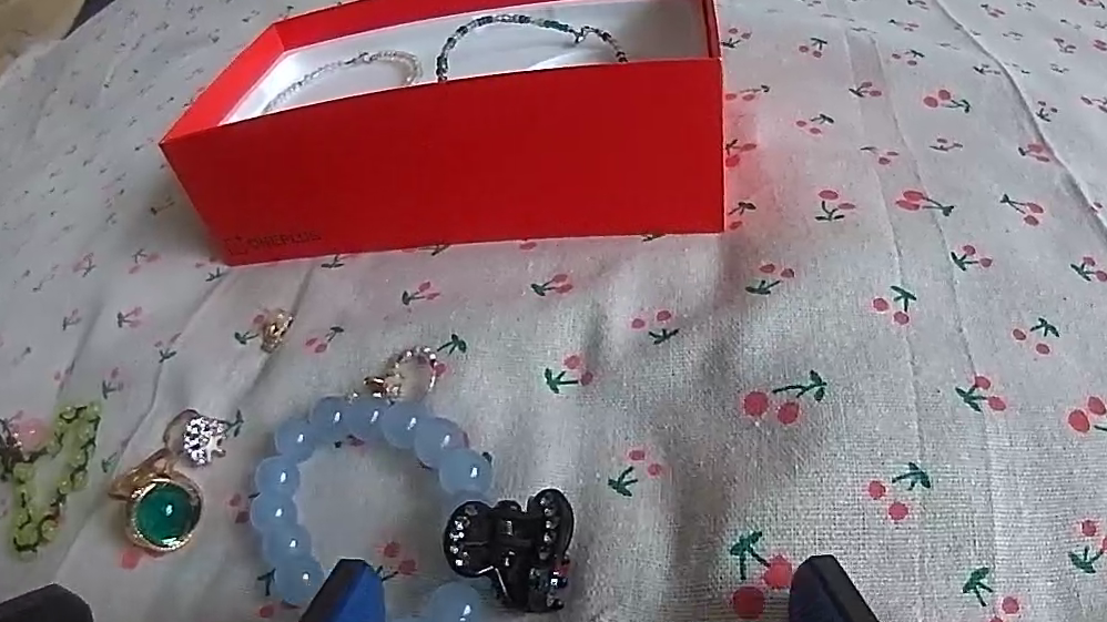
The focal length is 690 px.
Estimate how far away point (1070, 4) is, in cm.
28.4
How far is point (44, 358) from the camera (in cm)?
20.1
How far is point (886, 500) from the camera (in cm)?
12.9
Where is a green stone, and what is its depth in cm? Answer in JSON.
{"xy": [163, 518], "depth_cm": 15.2}
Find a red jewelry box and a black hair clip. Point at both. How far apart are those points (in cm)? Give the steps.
Red jewelry box: at (607, 148), depth ≈ 17.7 cm
Black hair clip: at (503, 542), depth ≈ 12.6 cm
Gap in the image plane ≈ 9.6 cm
Depth gap = 17.7 − 12.6 = 5.1 cm
Total distance = √(gap in the image plane² + depth gap²) = √(9.6² + 5.1²) = 10.9 cm
